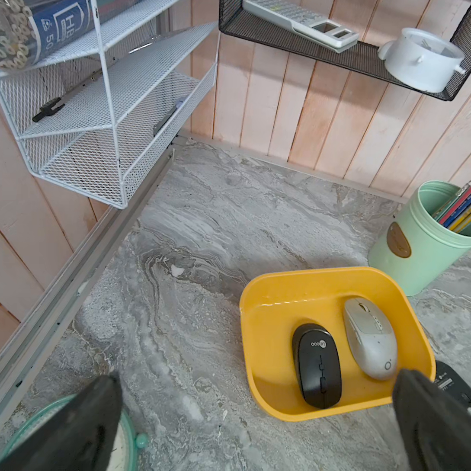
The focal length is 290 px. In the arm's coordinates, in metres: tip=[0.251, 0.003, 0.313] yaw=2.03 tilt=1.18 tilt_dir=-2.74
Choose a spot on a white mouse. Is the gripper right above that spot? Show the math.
White mouse: pixel (373, 344)
Spot straight below the gripper: (215, 453)
Offset right in the picture ≈ 0.194 m
Offset up in the picture ≈ 0.106 m
Picture right, in the arm's axes = (cos(yaw), sin(yaw)) = (cos(2.03), sin(2.03)) = (-0.443, 0.896)
Picture up, in the arm's axes = (-sin(yaw), cos(yaw)) = (-0.896, -0.443)
Move = offset right · picture right + offset up · picture up = 0.194 · (-0.443, 0.896) + 0.106 · (-0.896, -0.443) = (-0.181, 0.127) m
Target = tip + move = (0.251, 0.003) + (-0.181, 0.127) = (0.070, 0.130) m
Length of the move = √((-0.181)² + 0.127²) = 0.221 m
Lined up (within 0.02 m)? 0.221 ≥ 0.02, so no
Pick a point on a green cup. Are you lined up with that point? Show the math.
Green cup: pixel (419, 248)
Spot straight below the gripper: (215, 453)
Offset right in the picture ≈ 0.261 m
Offset up in the picture ≈ 0.211 m
Picture right, in the arm's axes = (cos(yaw), sin(yaw)) = (cos(2.03), sin(2.03)) = (-0.443, 0.896)
Picture up, in the arm's axes = (-sin(yaw), cos(yaw)) = (-0.896, -0.443)
Move = offset right · picture right + offset up · picture up = 0.261 · (-0.443, 0.896) + 0.211 · (-0.896, -0.443) = (-0.305, 0.140) m
Target = tip + move = (0.251, 0.003) + (-0.305, 0.140) = (-0.054, 0.143) m
Length of the move = √((-0.305)² + 0.140²) = 0.336 m
Lined up (within 0.02 m)? 0.336 ≥ 0.02, so no
